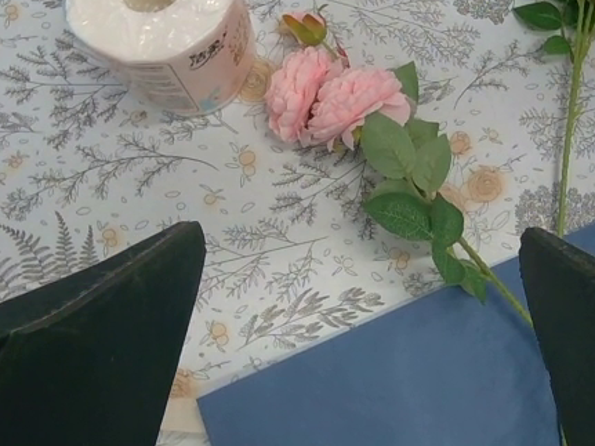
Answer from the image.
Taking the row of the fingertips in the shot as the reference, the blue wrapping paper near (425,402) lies below it.
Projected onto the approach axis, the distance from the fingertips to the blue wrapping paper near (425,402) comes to 1.6 inches.
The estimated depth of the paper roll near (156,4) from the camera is 13.4 inches.
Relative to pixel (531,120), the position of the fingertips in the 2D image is lower.
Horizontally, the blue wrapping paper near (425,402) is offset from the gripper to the right.
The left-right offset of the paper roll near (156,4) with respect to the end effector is 5.2 inches left.
